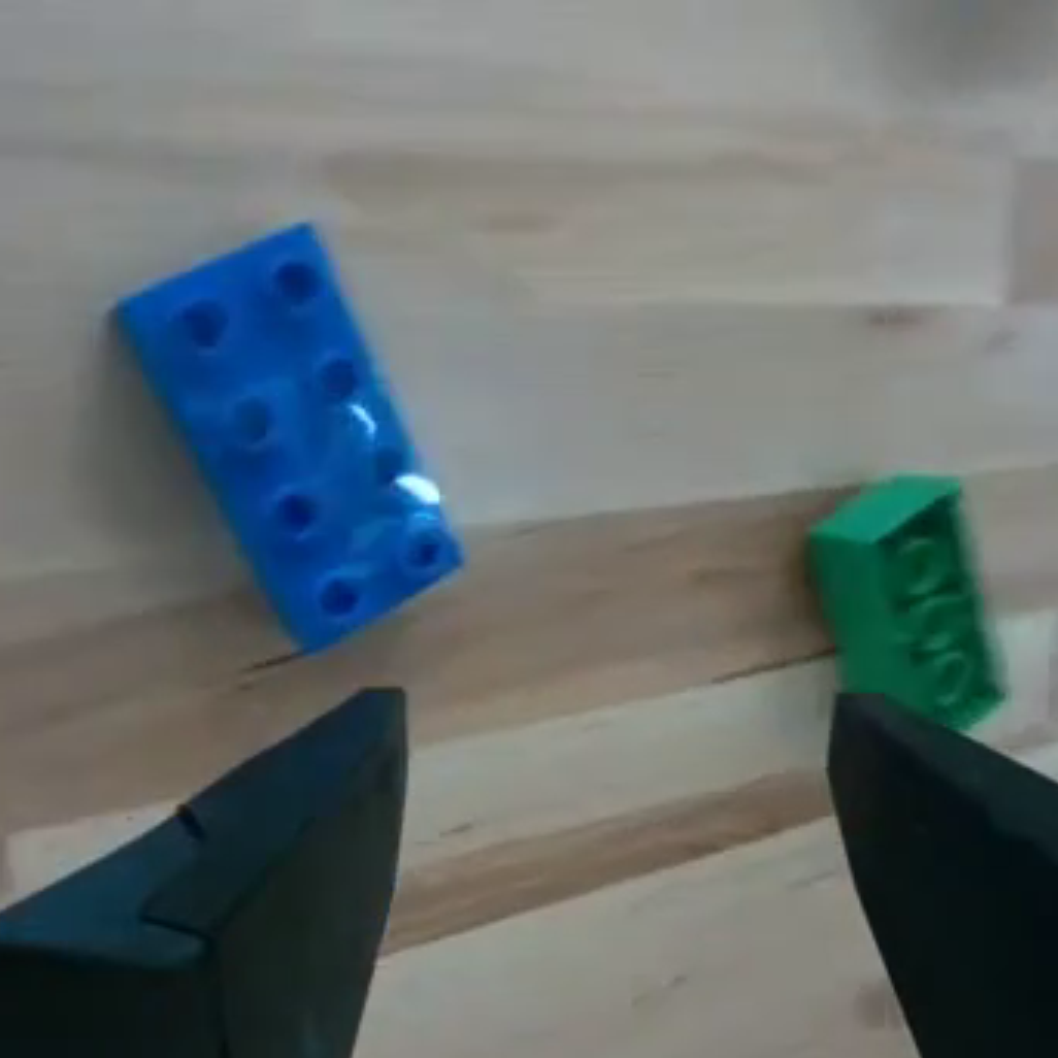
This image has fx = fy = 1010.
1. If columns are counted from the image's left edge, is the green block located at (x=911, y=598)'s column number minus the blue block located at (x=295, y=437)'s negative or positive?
positive
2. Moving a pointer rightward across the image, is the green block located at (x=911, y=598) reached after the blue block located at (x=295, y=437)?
yes
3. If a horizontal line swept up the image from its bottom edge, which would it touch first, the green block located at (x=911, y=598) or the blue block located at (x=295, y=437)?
the green block
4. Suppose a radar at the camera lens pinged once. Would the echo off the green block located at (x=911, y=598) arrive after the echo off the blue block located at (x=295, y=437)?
yes
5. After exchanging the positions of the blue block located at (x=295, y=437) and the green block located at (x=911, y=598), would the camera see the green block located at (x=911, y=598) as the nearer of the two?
yes
